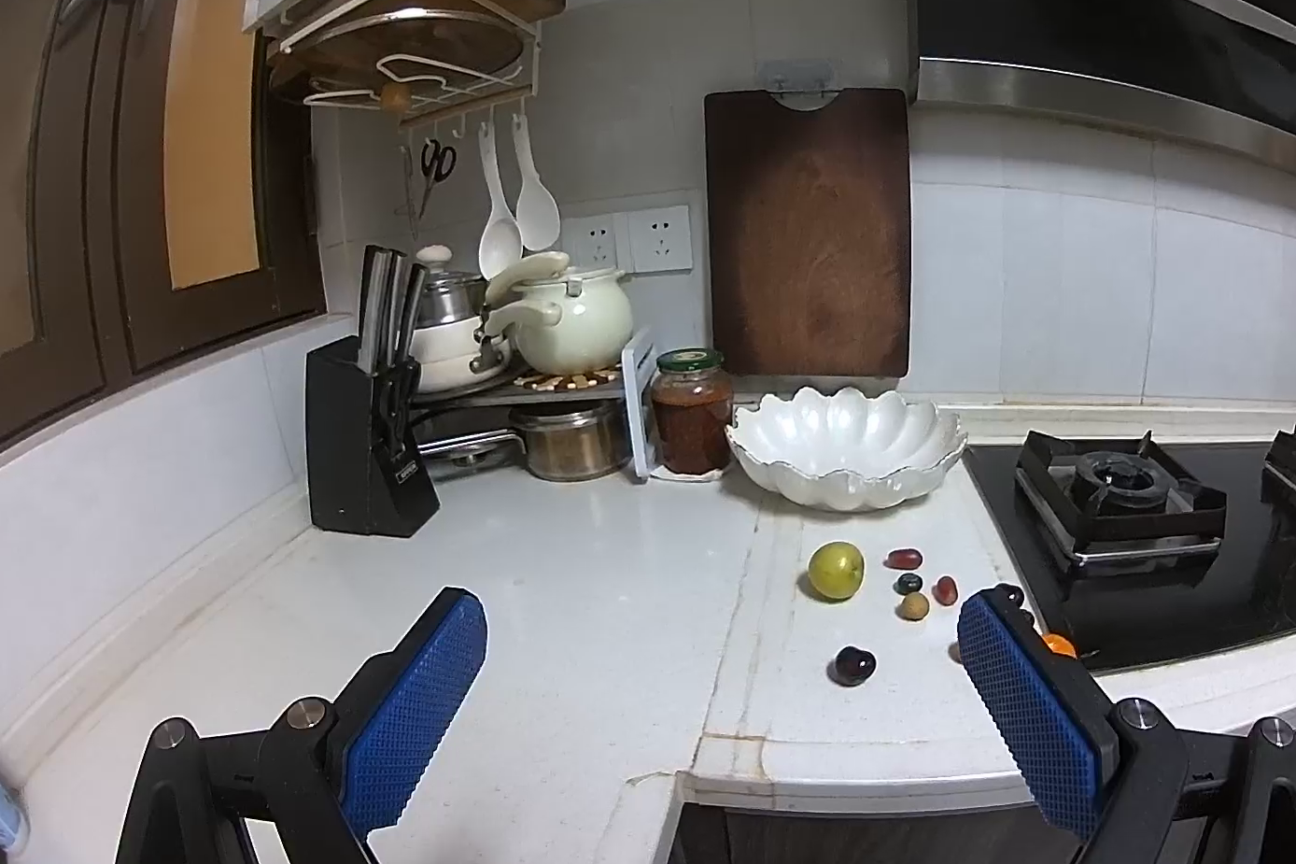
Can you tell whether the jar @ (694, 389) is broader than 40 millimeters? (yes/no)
yes

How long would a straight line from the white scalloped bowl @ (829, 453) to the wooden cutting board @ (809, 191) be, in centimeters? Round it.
I'd say 34 centimeters.

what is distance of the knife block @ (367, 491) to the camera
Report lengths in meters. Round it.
Approximately 0.57 meters.

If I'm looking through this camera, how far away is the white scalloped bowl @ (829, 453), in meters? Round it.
0.74 meters or so.

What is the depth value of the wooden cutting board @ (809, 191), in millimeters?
Roughly 692 millimeters.

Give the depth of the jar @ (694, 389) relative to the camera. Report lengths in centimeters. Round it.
Looks like 68 centimeters.

